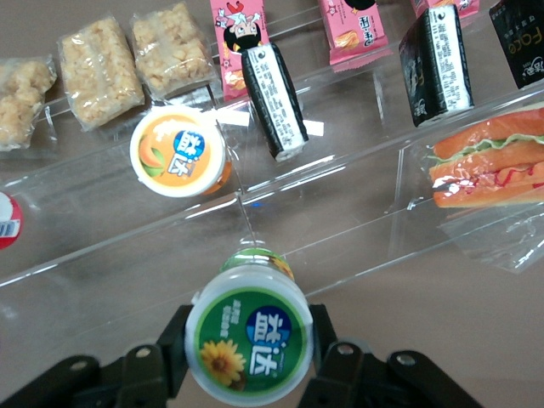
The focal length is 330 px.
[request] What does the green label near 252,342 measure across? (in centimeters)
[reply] 4.4
